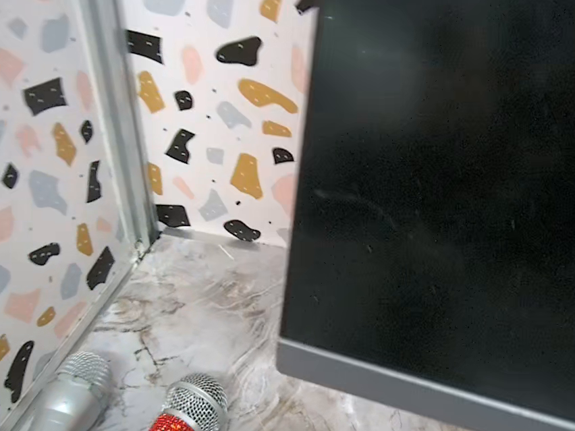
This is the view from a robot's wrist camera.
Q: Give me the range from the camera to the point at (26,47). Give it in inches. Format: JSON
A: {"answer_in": 17.3}
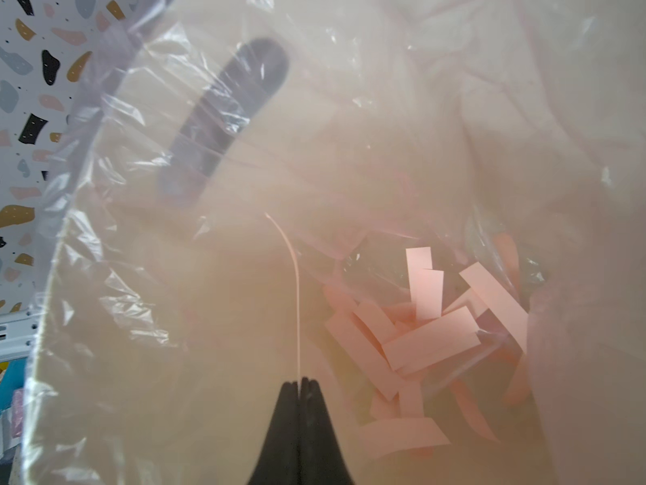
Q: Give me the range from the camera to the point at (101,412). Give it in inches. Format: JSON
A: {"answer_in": 3.9}
